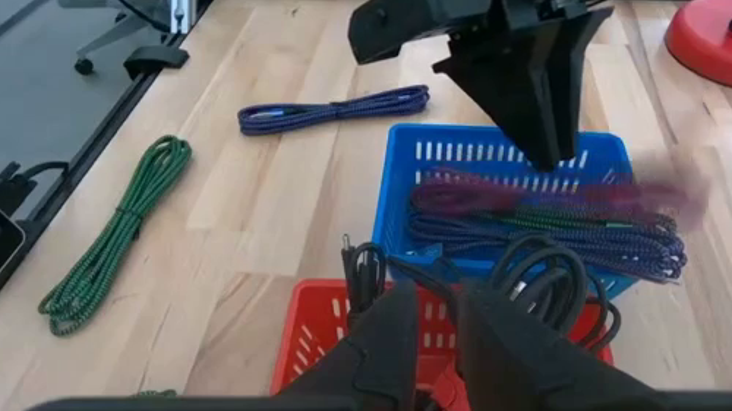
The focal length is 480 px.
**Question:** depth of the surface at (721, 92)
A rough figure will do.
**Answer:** ~416 millimetres

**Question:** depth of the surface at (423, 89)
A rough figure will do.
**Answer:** ~423 millimetres

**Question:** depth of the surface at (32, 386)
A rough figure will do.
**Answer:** ~276 millimetres

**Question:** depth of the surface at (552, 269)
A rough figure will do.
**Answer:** ~180 millimetres

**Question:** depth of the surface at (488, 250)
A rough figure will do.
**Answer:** ~255 millimetres

